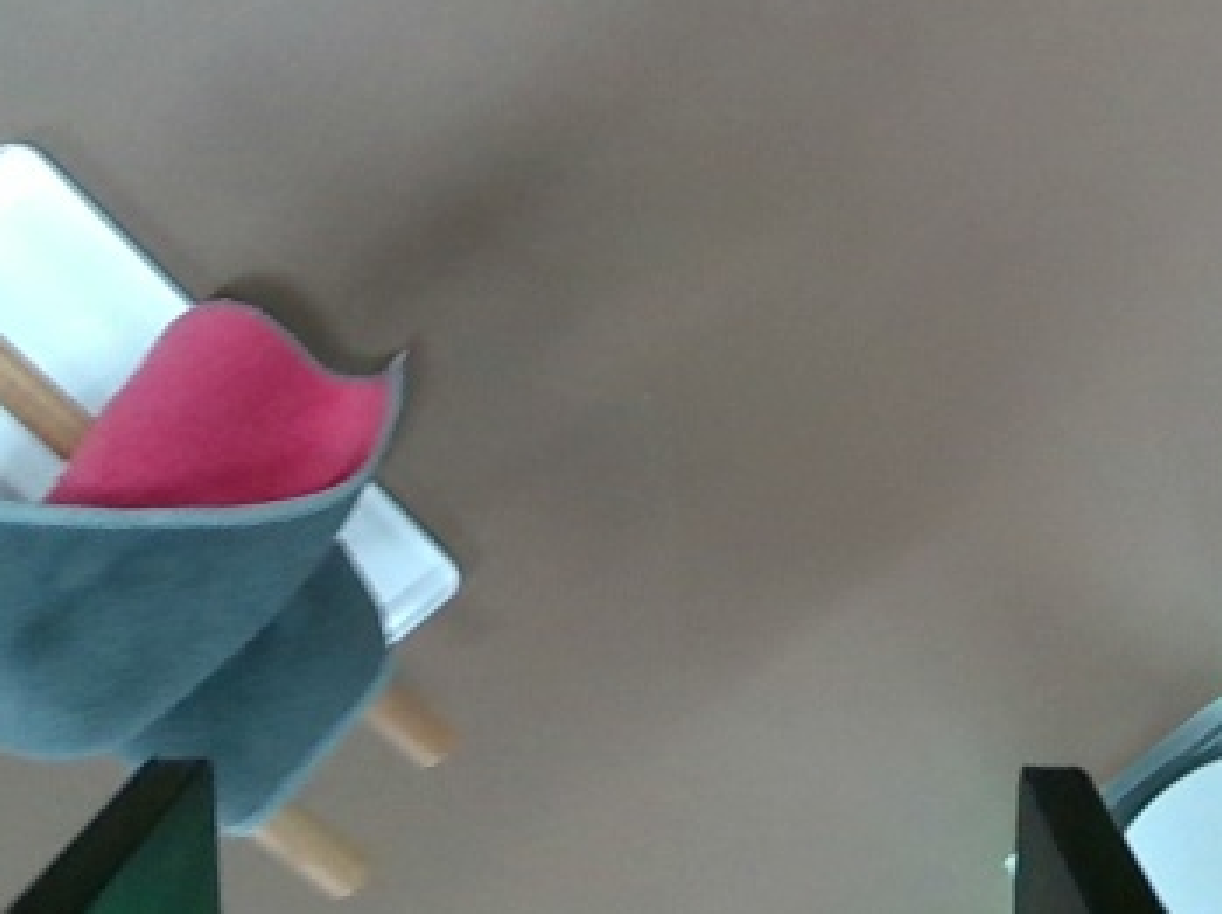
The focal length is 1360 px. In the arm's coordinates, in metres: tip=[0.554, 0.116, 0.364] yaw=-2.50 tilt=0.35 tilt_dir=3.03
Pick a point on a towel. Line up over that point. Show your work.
Towel: pixel (176, 611)
Where the gripper would land: (424, 141)
Gap right in the picture: about -0.088 m
Gap up in the picture: about -0.101 m
Picture right, in the arm's axes = (cos(yaw), sin(yaw)) = (cos(-2.50), sin(-2.50)) = (-0.801, -0.598)
Picture up, in the arm's axes = (-sin(yaw), cos(yaw)) = (0.598, -0.801)
Move = gap right * picture right + gap up * picture up = -0.088 * (-0.801, -0.598) + (-0.101) * (0.598, -0.801) = (0.010, 0.134) m
Goal = tip + move = (0.554, 0.116) + (0.010, 0.134) = (0.564, 0.250) m
Length of the move = sqrt(0.010^2 + 0.134^2) = 0.134 m
Lined up before moving (within 0.02 m)? 0.134 >= 0.02, so no
